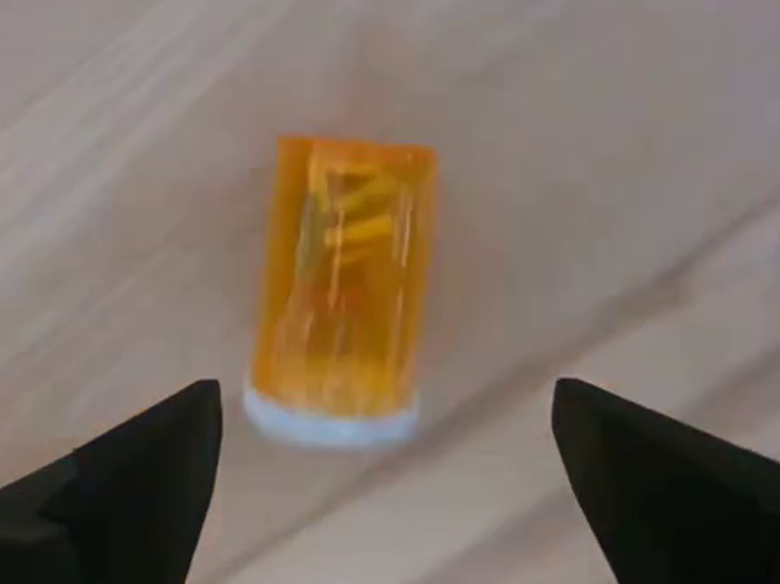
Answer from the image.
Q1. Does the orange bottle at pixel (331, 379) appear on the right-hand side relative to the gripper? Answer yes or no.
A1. No.

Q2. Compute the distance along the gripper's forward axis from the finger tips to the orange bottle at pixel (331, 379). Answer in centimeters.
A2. 2.3 cm.

